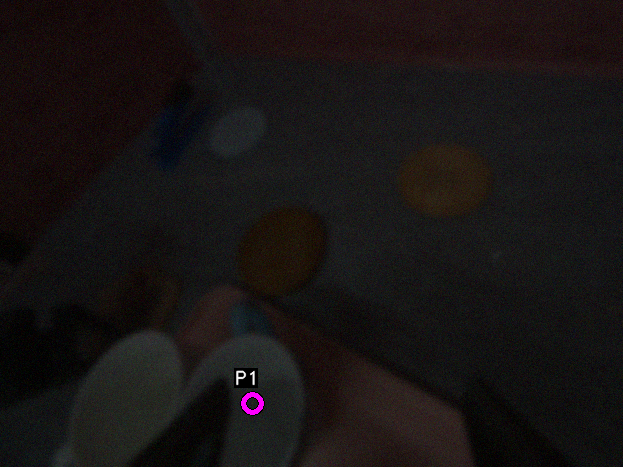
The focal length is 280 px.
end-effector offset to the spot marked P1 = 7.6cm to the left / 14.0cm down / 9.2cm forward
